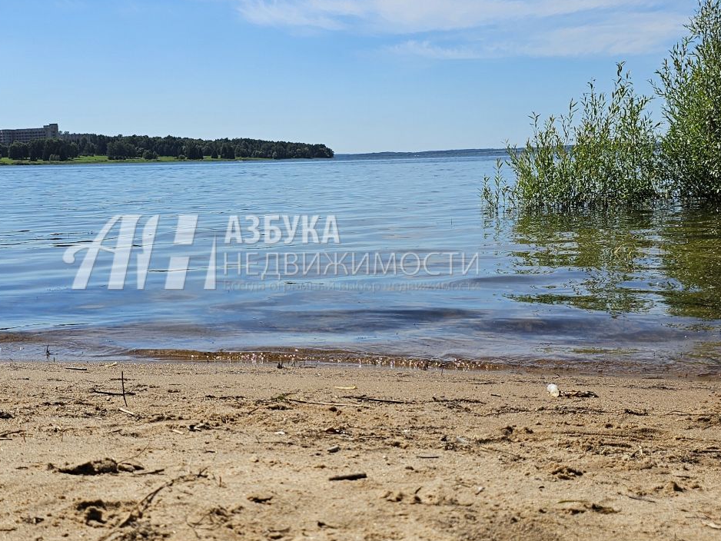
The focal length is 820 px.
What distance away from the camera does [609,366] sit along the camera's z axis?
8354mm

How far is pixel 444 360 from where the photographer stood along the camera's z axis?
8500 millimetres

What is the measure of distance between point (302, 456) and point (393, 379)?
9.05 ft

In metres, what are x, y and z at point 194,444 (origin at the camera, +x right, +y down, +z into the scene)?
(-1.01, 1.05, 4.88)

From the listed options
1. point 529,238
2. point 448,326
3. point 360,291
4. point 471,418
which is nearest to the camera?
point 471,418

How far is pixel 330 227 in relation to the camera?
26.9 m

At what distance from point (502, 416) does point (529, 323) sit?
4.81m

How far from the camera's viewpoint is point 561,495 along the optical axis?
408cm

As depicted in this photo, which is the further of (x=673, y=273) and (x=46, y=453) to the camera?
(x=673, y=273)

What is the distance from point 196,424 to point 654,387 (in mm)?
4089

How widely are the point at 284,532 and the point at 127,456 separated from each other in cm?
144

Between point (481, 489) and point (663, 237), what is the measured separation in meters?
18.7

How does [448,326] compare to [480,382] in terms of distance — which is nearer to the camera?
[480,382]

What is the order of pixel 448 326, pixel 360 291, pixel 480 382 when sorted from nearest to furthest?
pixel 480 382, pixel 448 326, pixel 360 291

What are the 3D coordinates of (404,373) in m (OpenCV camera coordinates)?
(0.39, 0.95, 7.72)

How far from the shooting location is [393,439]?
5.17 m

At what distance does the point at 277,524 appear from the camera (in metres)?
3.56

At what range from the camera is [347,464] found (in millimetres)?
4561

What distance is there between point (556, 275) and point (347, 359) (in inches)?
288

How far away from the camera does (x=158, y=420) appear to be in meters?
5.52

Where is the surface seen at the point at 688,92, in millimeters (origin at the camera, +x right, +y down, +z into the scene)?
(11419, -6279, 30170)

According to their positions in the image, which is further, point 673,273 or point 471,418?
point 673,273

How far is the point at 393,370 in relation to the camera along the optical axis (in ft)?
26.0
